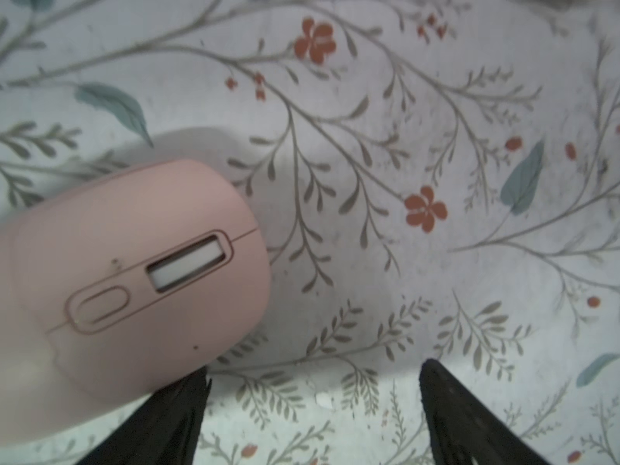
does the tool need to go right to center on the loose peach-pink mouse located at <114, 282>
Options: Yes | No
No
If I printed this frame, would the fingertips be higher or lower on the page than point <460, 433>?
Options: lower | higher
higher
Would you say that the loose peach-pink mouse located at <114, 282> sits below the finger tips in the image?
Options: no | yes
no
